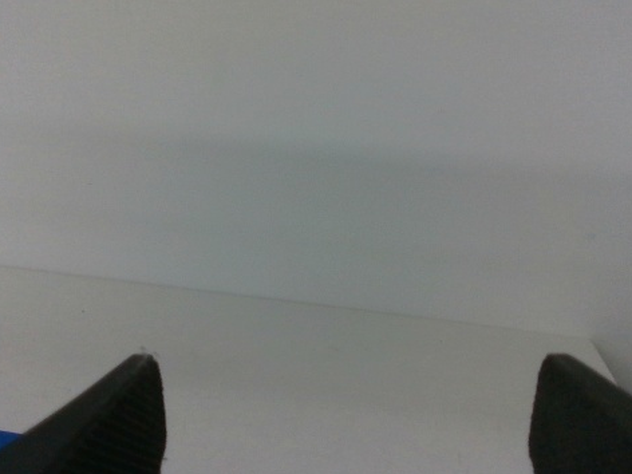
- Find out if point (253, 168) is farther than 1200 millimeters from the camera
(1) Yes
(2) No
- 2
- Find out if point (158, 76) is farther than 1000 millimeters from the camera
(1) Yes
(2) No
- 2
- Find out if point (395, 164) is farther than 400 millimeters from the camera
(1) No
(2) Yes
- 2
